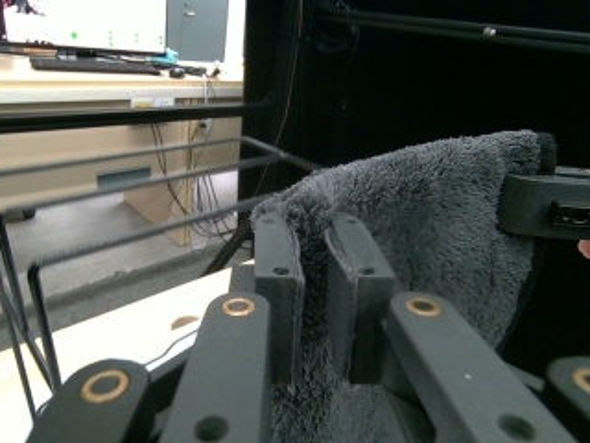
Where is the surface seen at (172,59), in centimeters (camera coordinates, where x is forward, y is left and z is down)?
(178.2, 56.1, -73.6)

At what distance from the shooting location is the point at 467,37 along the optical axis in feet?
3.47

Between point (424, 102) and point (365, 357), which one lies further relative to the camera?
point (424, 102)

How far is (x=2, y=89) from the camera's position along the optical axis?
1065 millimetres

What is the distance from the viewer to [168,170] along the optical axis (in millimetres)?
1584

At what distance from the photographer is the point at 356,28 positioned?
4.390 feet

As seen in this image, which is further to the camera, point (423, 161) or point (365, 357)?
point (423, 161)

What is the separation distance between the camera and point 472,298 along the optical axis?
0.588 feet

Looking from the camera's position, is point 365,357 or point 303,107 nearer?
point 365,357

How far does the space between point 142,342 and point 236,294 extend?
0.47 meters

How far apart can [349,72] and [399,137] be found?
29.7 centimetres

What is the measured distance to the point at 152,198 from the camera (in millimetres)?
1838

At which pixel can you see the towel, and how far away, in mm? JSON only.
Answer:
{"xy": [424, 220], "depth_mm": 167}

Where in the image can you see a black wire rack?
[37,290]

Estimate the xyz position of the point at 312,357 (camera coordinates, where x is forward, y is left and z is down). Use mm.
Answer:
(112, -5, 38)

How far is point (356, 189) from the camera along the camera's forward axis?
0.14 metres

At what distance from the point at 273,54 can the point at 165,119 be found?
1.530 feet

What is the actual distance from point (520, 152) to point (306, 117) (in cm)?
135.8

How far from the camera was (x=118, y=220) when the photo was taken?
1.90m
